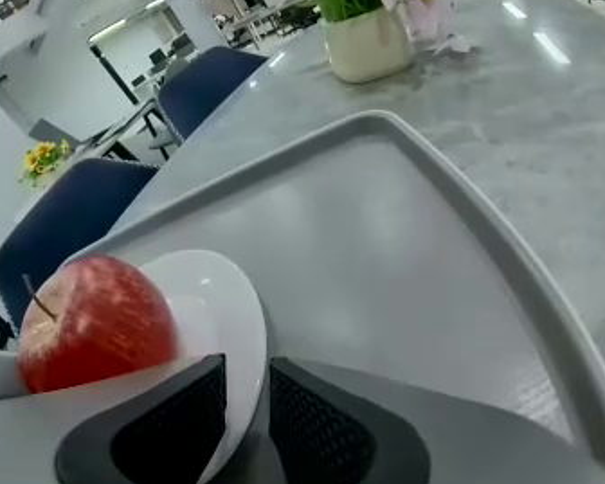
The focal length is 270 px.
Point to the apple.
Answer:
(98,321)

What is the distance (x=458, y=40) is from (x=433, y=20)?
0.073 m

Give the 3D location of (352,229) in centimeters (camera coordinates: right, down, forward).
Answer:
(3.0, -0.8, 16.8)

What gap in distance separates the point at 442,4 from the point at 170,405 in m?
0.360

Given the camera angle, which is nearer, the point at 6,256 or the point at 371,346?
the point at 371,346

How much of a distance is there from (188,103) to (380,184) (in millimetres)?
515

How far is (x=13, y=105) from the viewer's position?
233.4 centimetres

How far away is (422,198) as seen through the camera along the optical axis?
157 millimetres

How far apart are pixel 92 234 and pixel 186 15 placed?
2839mm

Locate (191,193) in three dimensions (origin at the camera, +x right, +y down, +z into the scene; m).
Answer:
(-0.098, -0.043, 0.225)

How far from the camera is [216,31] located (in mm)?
2198

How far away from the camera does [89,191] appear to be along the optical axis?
0.373 meters

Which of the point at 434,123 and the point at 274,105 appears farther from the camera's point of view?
the point at 274,105

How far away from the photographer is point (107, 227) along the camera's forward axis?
375 millimetres

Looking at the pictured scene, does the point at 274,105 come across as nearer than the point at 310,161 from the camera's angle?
No

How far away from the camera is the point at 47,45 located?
2.503 metres

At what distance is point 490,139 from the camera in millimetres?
185

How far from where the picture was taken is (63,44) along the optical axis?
8.891 feet
